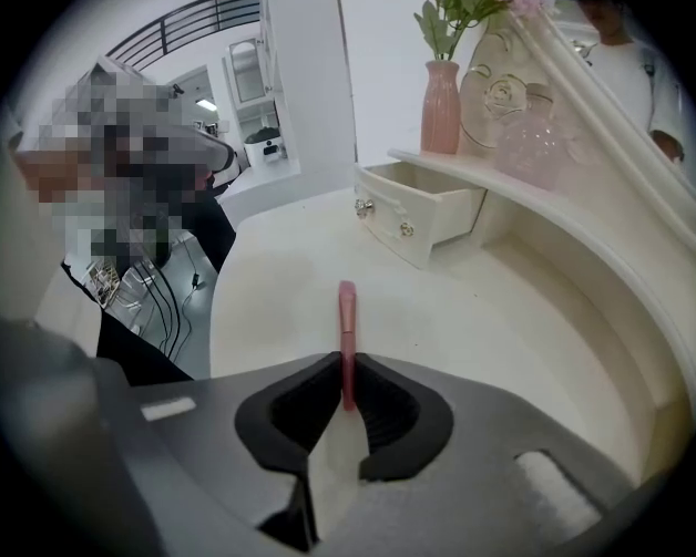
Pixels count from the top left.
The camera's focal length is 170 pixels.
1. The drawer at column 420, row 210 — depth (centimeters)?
Around 13.0cm.
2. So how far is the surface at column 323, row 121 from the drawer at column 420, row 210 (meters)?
Approximately 0.678m.
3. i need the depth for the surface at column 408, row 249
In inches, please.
Roughly 6.5in.
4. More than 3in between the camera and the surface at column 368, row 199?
yes
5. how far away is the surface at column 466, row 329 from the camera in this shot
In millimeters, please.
I'd say 121mm.
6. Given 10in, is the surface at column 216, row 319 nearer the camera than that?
yes
